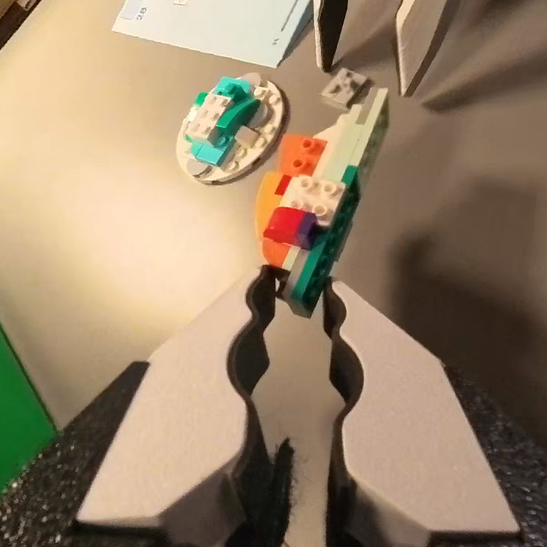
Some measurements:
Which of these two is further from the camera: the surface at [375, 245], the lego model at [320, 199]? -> the surface at [375, 245]
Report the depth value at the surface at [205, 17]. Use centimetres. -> Its depth is about 29.1 centimetres.
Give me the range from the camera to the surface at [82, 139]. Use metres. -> The camera is 0.308 metres from the surface at [82, 139].
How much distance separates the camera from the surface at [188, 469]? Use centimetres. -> Somewhere near 6.9 centimetres.
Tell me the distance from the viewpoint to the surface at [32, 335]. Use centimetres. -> Looks like 24.9 centimetres.
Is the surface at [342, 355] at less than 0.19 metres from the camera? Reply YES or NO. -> YES
